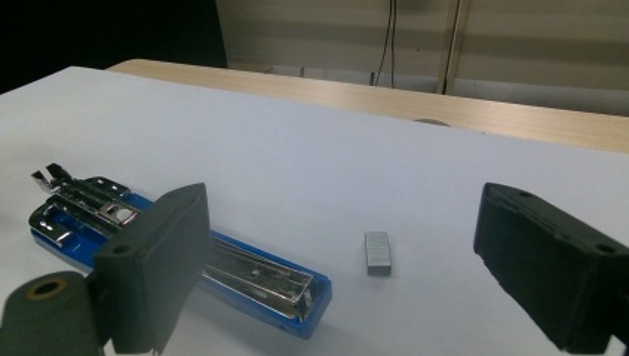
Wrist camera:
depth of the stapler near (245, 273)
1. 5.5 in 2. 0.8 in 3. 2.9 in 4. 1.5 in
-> 1. 5.5 in
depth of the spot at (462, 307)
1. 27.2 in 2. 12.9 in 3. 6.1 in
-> 3. 6.1 in
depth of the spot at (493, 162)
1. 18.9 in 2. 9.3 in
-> 2. 9.3 in
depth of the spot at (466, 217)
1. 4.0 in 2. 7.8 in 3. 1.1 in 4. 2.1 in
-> 2. 7.8 in
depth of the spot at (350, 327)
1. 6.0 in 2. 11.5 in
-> 1. 6.0 in
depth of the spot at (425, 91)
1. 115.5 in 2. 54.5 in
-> 2. 54.5 in
